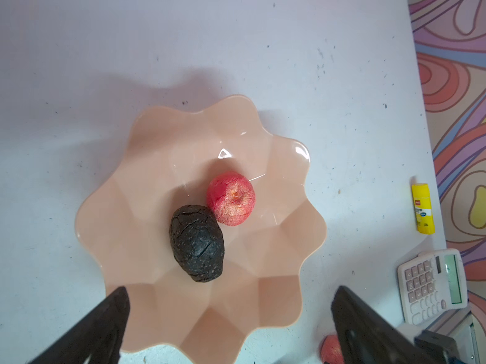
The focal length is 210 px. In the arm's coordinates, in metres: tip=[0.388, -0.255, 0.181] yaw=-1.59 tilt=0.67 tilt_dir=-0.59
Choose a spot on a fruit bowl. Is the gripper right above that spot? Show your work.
Fruit bowl: pixel (183, 147)
Spot straight below the gripper: (177, 247)
Offset right in the image ≈ 0.007 m
Offset up in the image ≈ 0.099 m
Image right, in the arm's axes = (cos(yaw), sin(yaw)) = (cos(-1.59), sin(-1.59)) = (-0.019, -1.000)
Image up, in the arm's axes = (-sin(yaw), cos(yaw)) = (1.000, -0.019)
Move = offset right · image right + offset up · image up = 0.007 · (-0.019, -1.000) + 0.099 · (1.000, -0.019) = (0.099, -0.009) m
Goal = tip + move = (0.388, -0.255) + (0.099, -0.009) = (0.487, -0.264) m
Length of the move = √(0.099² + (-0.009)²) = 0.099 m
Lined up (within 0.02 m)? 0.099 ≥ 0.02, so no
